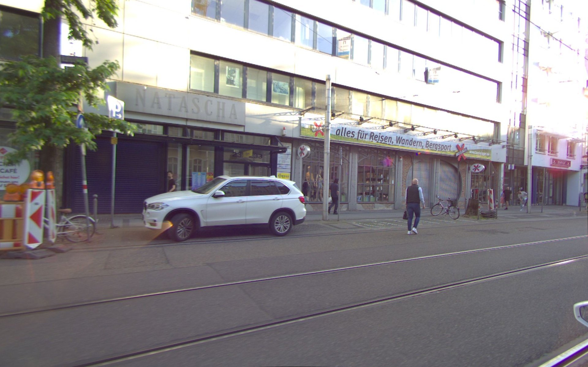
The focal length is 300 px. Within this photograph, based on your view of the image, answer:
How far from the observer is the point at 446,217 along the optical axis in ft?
47.5

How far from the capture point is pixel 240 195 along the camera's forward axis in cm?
860

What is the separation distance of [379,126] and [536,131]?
20.2m

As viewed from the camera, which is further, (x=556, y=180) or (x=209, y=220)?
(x=556, y=180)

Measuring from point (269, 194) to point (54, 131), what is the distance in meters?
5.24

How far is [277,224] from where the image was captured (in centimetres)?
921

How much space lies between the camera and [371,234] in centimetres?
923

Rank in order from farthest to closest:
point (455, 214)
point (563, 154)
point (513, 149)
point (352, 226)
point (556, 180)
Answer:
point (556, 180) → point (563, 154) → point (513, 149) → point (455, 214) → point (352, 226)

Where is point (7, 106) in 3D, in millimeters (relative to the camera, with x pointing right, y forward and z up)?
(-10117, 10550, 2675)

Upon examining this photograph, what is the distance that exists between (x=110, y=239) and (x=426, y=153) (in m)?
19.4

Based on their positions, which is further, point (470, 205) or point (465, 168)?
point (465, 168)

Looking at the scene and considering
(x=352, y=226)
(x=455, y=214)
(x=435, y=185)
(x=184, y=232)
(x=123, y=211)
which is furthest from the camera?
(x=435, y=185)

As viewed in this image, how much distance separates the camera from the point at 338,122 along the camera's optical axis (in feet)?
53.2

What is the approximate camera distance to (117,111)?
29.7 ft

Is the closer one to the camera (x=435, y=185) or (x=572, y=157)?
(x=435, y=185)

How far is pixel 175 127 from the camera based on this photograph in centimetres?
1299

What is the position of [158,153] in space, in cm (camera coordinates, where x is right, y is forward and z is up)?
(-569, 1245, 126)

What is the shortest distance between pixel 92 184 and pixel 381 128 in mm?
14621

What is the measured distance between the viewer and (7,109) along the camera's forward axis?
11.7 m

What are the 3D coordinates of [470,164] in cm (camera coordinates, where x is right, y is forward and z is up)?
(1316, 2272, 158)

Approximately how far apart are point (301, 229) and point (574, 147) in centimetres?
3671

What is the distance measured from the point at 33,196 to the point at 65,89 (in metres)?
2.26

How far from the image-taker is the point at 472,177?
23569 millimetres
